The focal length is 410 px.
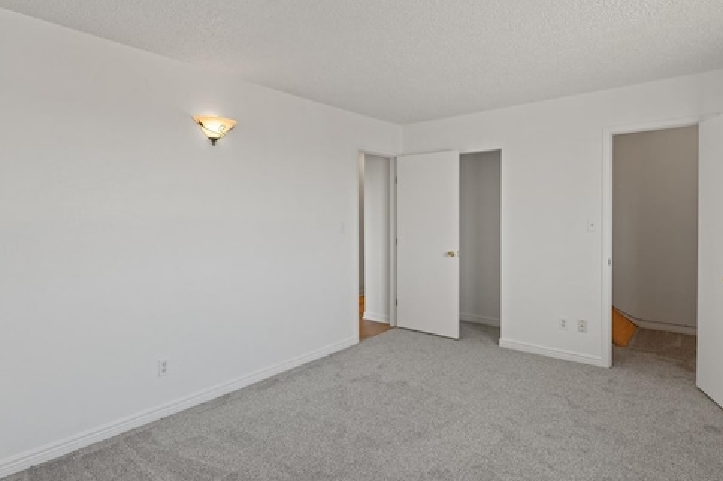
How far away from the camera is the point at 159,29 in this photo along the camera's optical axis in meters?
2.27

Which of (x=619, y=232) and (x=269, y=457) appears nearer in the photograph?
(x=269, y=457)

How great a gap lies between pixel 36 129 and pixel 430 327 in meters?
3.92

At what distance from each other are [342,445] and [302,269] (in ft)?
5.40

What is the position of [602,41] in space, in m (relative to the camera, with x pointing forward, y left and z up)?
(2.55, -1.47, 1.23)

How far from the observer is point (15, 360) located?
83.7 inches

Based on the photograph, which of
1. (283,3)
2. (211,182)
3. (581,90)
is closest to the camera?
(283,3)

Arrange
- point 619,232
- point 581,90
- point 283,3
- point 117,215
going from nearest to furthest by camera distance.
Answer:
point 283,3 → point 117,215 → point 581,90 → point 619,232

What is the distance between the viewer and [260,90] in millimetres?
3297

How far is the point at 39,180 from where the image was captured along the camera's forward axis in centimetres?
216

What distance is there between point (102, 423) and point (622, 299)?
5544mm

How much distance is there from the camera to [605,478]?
2.16 metres

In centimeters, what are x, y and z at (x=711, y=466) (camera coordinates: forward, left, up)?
(227, -183, -118)

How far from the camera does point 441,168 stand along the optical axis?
449cm

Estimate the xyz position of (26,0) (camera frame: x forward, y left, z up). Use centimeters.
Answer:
(194, 167, 119)

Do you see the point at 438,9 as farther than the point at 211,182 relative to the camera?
No

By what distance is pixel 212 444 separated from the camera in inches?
95.2

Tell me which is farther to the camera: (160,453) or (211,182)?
(211,182)

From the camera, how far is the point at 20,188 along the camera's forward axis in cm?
210

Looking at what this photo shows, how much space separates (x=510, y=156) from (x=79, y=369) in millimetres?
3935

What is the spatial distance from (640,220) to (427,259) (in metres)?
2.61

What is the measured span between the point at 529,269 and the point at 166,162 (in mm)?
3362

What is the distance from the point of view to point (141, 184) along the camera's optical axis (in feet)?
8.46
